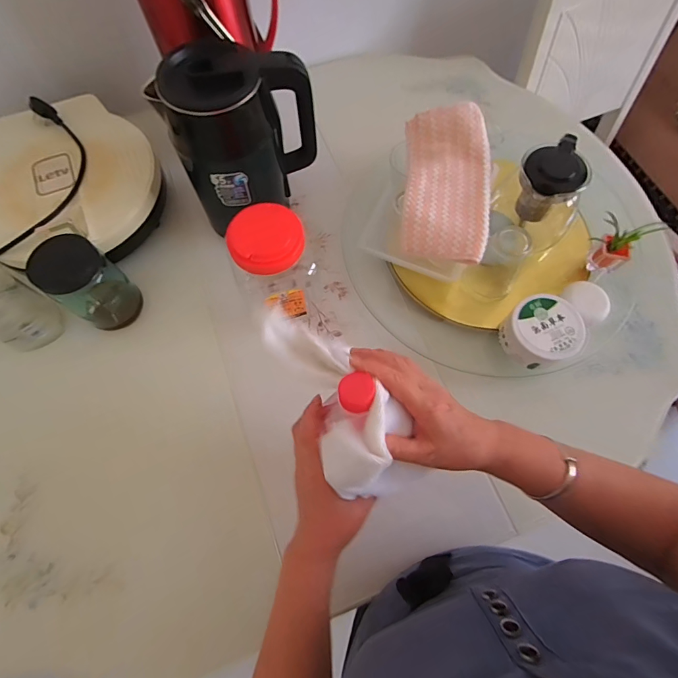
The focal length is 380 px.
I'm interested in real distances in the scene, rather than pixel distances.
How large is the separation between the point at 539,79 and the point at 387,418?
3.174 feet

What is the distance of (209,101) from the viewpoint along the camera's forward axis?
1.507 ft

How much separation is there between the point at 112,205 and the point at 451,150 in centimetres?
51.4

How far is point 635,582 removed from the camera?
9.35 inches

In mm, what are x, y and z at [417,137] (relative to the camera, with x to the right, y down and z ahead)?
(117, -304, 570)

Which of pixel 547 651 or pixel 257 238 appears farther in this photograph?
pixel 257 238

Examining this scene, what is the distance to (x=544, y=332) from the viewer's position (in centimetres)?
50.2

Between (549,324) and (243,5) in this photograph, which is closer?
(549,324)

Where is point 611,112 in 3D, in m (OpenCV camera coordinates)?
(0.798, -0.663, 1.110)

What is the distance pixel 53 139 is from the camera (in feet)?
1.99

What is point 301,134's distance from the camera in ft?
1.87

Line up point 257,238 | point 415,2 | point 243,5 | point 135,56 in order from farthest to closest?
point 415,2
point 135,56
point 243,5
point 257,238

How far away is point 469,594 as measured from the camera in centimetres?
26.8

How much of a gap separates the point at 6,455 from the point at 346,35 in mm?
1168

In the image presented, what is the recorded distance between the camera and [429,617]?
26.6 centimetres

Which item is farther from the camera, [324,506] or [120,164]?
[120,164]

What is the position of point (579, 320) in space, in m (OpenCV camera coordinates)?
(0.324, -0.025, 0.510)

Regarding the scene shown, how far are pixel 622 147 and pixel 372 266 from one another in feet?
3.82

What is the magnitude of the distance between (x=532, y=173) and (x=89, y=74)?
75.6cm

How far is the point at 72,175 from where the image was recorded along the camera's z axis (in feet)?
1.93

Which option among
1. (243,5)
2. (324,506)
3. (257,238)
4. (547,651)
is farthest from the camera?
(243,5)

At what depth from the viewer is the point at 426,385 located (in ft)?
1.08

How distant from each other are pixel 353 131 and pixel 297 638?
1028mm
